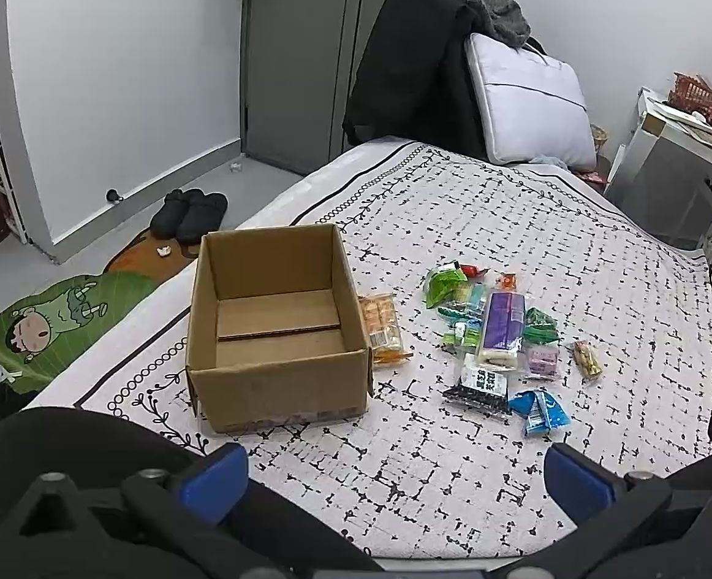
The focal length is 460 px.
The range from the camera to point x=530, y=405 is 41 cm.
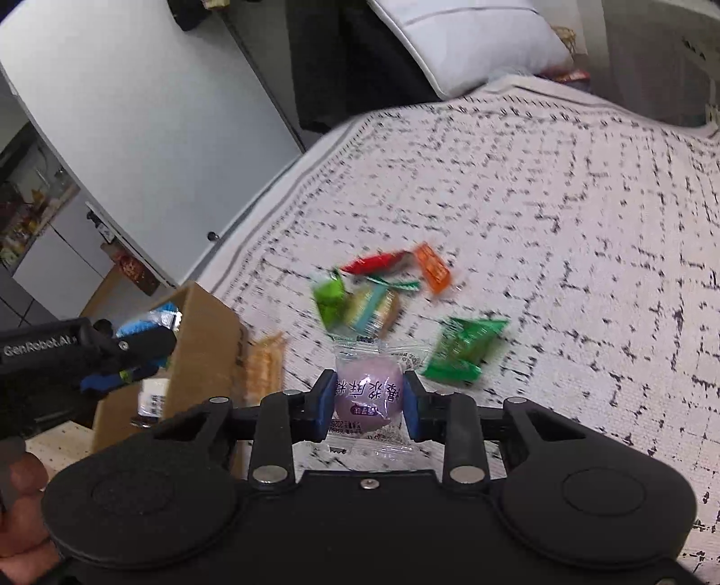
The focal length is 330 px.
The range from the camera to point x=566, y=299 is 23 cm.
